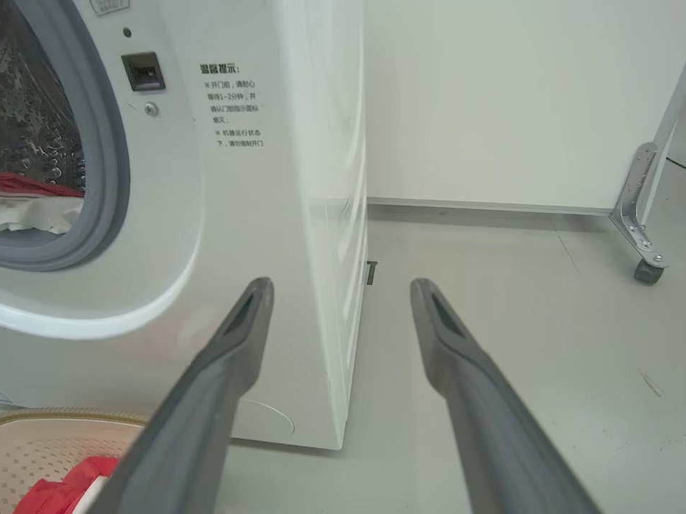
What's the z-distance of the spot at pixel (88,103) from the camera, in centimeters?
21 cm or so.
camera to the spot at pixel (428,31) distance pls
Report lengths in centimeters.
About 61 cm from the camera.
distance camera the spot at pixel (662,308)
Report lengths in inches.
Estimated at 25 in.
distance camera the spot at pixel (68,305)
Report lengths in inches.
Around 13 in.
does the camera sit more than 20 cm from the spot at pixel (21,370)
yes
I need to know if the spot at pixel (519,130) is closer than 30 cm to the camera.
no
